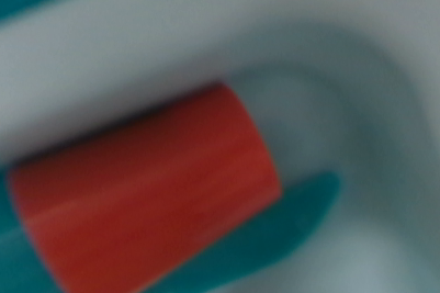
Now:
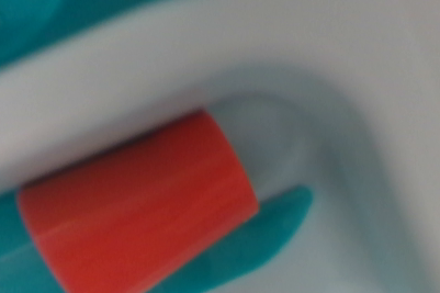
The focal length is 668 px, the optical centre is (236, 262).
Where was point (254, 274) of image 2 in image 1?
[271, 270]
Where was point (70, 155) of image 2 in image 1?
[68, 123]
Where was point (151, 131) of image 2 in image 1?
[163, 100]
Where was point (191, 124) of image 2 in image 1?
[209, 93]
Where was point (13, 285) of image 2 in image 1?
out of view
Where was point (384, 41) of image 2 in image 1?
out of view
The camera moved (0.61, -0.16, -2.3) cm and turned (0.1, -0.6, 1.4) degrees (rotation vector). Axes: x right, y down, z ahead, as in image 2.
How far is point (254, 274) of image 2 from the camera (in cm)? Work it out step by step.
Match in image 1: (271, 270)
Lens distortion: small
Corrected for the turn = (271, 270) rotated by (-0.1, 0.6, -1.4) degrees = (278, 270)
Parallax in x = 278 - 254 = 24 px
Pixels from centre = 278 - 236 = 42 px
Depth = (focal length · move right - pixels from centre · move ahead) / parallax = (668 · 0.61 - 42 · (-2.3)) / 24 = (407.48 - (-96.6)) / 24 = 504.08 / 24 = 21.0 cm
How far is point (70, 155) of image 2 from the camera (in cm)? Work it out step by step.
Match in image 1: (68, 123)
Lens distortion: small
Corrected for the turn = (68, 123) rotated by (-0.1, 0.6, -1.4) degrees = (72, 129)
Parallax in y = 129 - 155 = -26 px
Pixels from centre = 129 - 262 = -133 px
Depth = (focal length · move down - pixels from centre · move ahead) / parallax = (668 · (-0.16) - (-133) · (-2.3)) / (-26) = (-106.88 - 305.9) / (-26) = -412.78 / (-26) = 15.9 cm
